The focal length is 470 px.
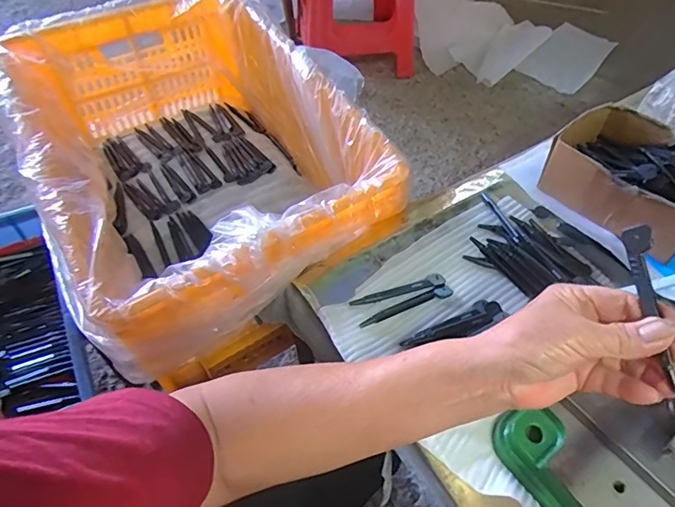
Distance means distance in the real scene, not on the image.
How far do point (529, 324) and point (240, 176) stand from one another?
1.779 ft

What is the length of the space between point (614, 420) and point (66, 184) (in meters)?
0.534

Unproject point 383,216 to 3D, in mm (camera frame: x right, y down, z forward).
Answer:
(51, -40, 515)

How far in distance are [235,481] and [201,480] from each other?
1.03 inches

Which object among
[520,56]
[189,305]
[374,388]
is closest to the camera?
[374,388]

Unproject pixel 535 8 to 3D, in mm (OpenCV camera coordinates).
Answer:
(723, -892, 1711)

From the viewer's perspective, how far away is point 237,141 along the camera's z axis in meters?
0.778

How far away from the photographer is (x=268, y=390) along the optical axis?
1.018ft

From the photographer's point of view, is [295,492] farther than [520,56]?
No

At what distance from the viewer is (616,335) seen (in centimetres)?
26.9

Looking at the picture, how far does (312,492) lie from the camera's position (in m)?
0.476

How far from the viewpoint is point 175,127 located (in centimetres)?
81.5

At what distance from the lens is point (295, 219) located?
471 mm

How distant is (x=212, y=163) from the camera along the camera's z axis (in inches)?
29.33

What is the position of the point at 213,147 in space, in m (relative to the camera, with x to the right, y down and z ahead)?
(-0.198, -0.170, 0.772)

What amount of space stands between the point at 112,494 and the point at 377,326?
25.3 centimetres

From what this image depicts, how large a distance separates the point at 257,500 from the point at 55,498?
0.306m

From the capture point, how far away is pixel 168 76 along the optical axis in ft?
2.462

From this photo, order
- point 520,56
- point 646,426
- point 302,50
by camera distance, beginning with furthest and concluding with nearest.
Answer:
point 520,56, point 302,50, point 646,426

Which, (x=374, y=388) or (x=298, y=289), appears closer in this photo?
(x=374, y=388)

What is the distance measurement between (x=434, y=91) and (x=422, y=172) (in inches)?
13.83

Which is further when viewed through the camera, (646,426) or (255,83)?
(255,83)

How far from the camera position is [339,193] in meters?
0.488
